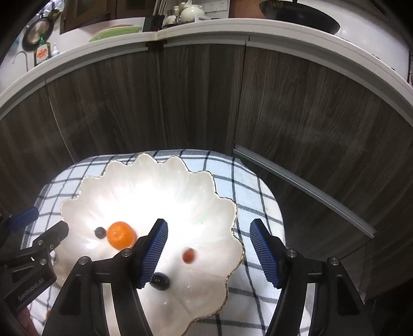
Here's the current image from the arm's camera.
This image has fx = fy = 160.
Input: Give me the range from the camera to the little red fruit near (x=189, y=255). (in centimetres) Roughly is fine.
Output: Roughly 21 cm.
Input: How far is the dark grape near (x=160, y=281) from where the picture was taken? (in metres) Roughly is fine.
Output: Roughly 0.16 m.
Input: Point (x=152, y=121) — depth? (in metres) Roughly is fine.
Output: Roughly 0.66 m.
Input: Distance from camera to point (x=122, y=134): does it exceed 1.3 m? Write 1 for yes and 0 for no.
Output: 0
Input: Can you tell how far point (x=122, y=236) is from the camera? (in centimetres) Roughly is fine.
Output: Roughly 19 cm.
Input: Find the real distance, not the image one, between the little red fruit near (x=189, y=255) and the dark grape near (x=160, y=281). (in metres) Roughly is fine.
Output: Roughly 0.06 m.
